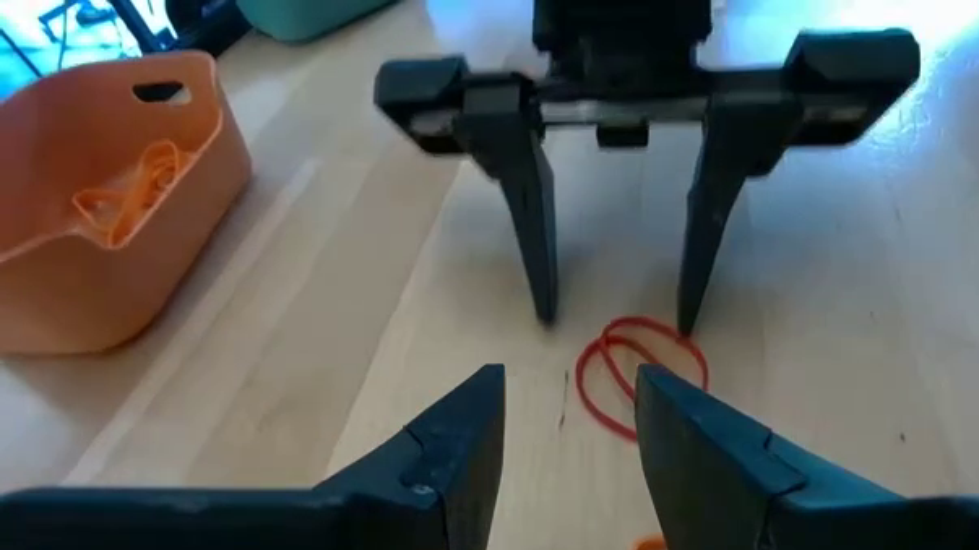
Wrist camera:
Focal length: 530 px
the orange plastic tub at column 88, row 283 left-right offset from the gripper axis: 169 mm left.
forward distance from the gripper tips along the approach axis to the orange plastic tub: 82 mm.
